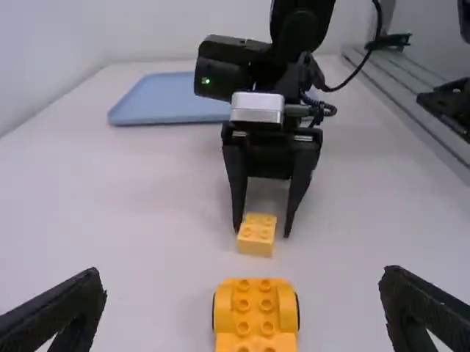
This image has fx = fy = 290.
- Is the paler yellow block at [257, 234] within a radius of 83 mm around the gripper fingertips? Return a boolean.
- false
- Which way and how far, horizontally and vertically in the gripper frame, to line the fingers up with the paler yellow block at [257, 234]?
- 14 mm right, 84 mm down
